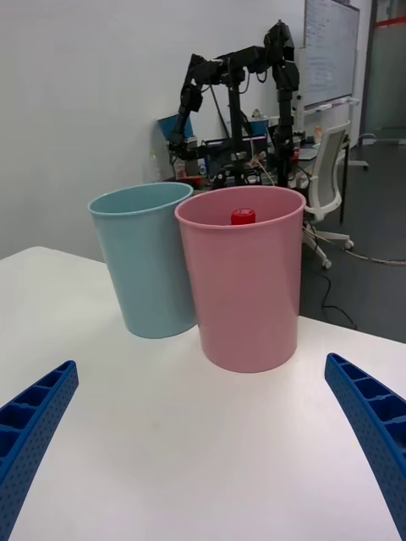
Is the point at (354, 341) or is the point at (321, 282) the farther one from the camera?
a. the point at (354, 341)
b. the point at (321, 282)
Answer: b
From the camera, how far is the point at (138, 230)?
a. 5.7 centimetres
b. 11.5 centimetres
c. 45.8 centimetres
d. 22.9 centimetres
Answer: c
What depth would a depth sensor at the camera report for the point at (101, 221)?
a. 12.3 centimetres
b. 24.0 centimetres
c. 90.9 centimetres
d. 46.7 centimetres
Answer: d
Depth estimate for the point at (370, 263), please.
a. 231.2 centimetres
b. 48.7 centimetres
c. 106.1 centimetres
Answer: a
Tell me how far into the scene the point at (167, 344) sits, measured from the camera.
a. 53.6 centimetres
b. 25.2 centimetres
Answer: a
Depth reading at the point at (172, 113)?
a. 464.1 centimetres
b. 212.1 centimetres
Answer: b
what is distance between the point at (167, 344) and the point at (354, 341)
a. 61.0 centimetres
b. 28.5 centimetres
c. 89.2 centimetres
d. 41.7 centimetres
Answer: b
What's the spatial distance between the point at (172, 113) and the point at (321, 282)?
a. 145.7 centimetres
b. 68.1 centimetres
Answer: a
